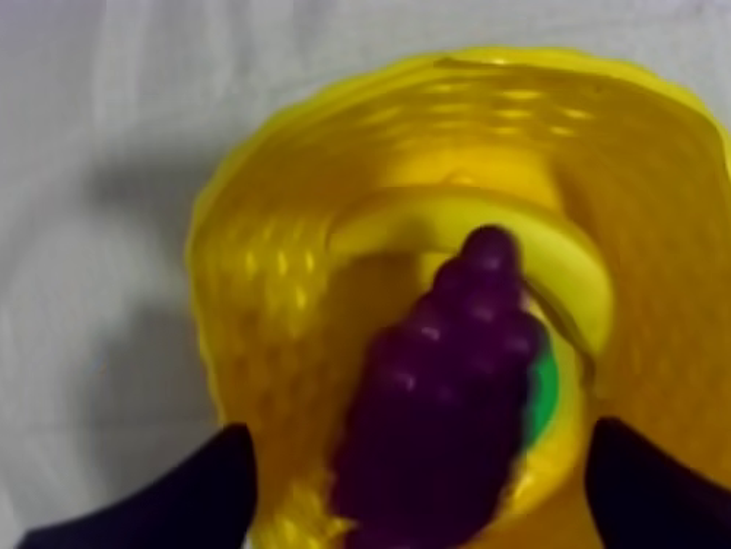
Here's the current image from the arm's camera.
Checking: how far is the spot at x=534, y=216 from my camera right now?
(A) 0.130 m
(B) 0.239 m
(B)
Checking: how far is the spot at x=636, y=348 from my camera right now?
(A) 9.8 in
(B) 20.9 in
(A)
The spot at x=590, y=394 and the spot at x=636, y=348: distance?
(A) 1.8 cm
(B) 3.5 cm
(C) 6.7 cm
(B)
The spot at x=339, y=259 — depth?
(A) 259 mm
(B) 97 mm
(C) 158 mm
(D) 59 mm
(A)
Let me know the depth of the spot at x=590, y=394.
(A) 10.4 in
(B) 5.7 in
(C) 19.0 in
(A)
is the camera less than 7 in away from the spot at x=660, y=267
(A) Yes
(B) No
(B)
